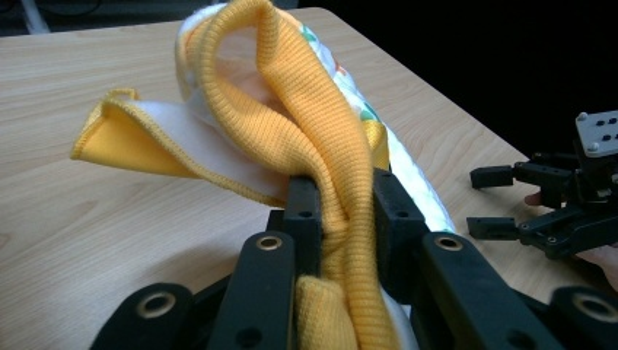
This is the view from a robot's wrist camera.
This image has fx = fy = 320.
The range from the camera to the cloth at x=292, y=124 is 3.8 inches.
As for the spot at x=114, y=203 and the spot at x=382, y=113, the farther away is the spot at x=382, y=113.
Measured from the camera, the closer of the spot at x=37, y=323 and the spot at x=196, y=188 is the spot at x=37, y=323.
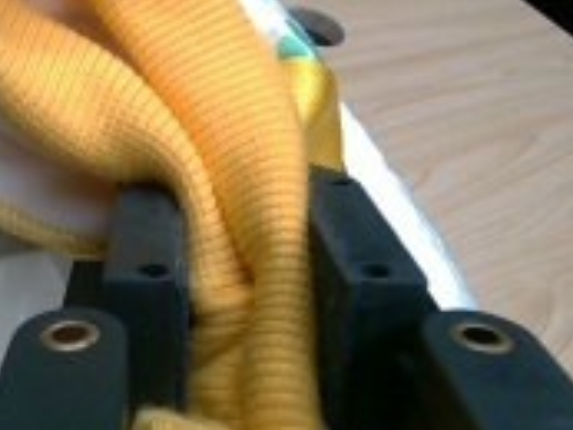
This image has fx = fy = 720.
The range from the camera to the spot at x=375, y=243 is 3.4 inches.
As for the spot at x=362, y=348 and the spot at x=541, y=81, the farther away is the spot at x=541, y=81.
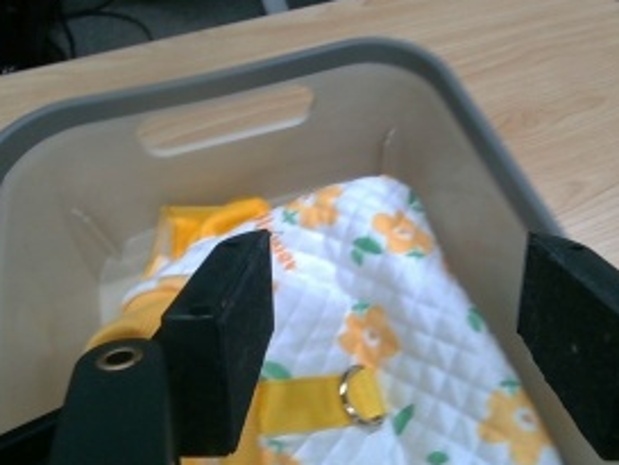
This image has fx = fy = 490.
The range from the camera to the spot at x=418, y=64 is 8.7 inches.
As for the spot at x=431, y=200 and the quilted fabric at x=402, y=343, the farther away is the spot at x=431, y=200.
